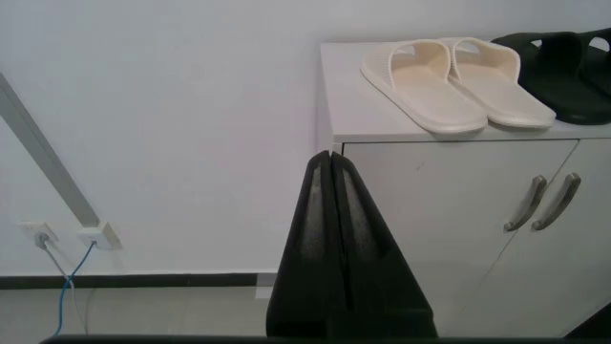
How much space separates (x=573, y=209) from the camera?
0.355 m

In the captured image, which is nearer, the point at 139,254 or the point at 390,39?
the point at 390,39

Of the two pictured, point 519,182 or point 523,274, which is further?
point 523,274

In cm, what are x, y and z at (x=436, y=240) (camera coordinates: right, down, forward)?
(16.3, 7.9, 37.6)

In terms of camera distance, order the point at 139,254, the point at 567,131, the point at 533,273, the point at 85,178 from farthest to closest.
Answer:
1. the point at 139,254
2. the point at 85,178
3. the point at 533,273
4. the point at 567,131

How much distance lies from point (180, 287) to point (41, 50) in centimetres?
63.1

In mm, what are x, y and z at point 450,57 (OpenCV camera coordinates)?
(153, -121, 320)

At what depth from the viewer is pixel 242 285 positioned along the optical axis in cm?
85.9

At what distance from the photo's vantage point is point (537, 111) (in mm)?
273

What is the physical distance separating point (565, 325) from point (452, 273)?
1.007 ft

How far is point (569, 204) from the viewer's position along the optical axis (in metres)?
0.350

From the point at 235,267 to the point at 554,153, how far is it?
2.346ft

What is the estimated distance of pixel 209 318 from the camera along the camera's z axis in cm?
80.4

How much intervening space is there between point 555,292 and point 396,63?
0.433 meters

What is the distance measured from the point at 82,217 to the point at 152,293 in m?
0.297

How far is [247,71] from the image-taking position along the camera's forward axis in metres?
0.493

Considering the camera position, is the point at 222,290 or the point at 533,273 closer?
the point at 533,273

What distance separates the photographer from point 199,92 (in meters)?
0.512

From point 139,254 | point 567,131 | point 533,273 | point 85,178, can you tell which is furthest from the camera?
point 139,254

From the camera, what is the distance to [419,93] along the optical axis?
301 millimetres

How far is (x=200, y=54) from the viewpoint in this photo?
47.6 centimetres

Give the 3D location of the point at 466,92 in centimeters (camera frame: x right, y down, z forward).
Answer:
(16.3, -8.2, 30.6)

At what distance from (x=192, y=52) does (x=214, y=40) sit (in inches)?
1.55
